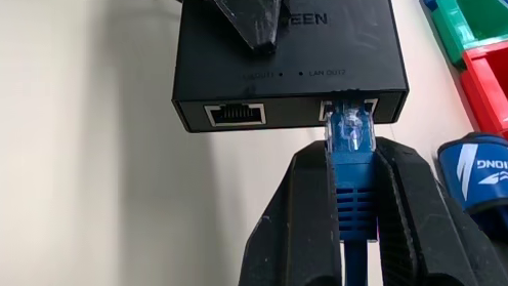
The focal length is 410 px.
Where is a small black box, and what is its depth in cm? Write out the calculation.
Position in the image: (338, 51)
Endpoints: (178, 49), (398, 38)
Apparent size = √((398 - 178)² + (49 - 38)²) = 220 px
Real size ≈ 6.0 cm
Distance = focal length × real size / apparent size = 410 × 6.0 / 220 = 11.2 cm
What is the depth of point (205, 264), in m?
0.163
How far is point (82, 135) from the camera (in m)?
0.159
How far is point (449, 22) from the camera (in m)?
0.530
